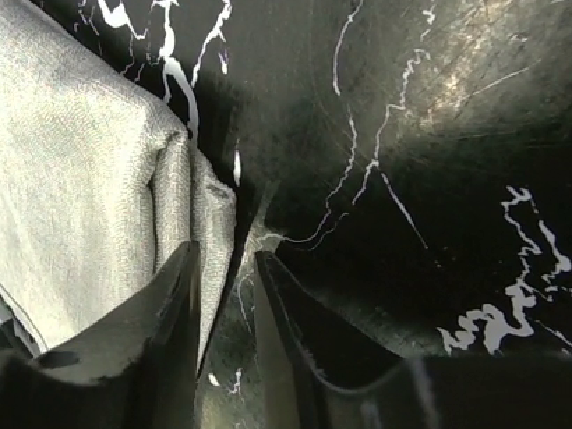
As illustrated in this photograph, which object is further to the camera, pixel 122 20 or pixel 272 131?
pixel 122 20

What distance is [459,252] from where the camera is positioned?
0.110 metres

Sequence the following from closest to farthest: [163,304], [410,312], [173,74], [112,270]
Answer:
1. [163,304]
2. [410,312]
3. [173,74]
4. [112,270]

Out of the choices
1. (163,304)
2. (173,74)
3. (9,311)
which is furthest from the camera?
(9,311)

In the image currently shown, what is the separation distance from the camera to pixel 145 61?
0.154 meters

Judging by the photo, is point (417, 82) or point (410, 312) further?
point (410, 312)

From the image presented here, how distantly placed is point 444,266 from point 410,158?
2.3cm

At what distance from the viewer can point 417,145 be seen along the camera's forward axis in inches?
4.18

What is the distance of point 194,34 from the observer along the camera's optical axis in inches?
5.35

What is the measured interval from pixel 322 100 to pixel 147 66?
0.211 ft

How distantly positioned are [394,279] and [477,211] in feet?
0.091

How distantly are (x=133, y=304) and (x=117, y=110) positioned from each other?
70 millimetres

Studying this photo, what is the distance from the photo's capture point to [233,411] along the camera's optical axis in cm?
20.3

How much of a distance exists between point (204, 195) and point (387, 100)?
62mm

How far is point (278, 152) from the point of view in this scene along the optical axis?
132 mm

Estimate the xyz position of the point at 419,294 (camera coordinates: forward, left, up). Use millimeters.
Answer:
(121, -28, -17)

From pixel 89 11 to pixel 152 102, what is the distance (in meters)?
0.048

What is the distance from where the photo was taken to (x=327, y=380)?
6.2cm

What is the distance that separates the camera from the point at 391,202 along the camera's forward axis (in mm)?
116

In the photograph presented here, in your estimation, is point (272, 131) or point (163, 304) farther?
point (272, 131)

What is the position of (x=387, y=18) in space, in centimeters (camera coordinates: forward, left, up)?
(9.9, -1.8, 3.5)

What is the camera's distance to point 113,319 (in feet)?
0.300

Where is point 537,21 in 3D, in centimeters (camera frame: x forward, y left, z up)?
(8.4, -3.7, 2.9)
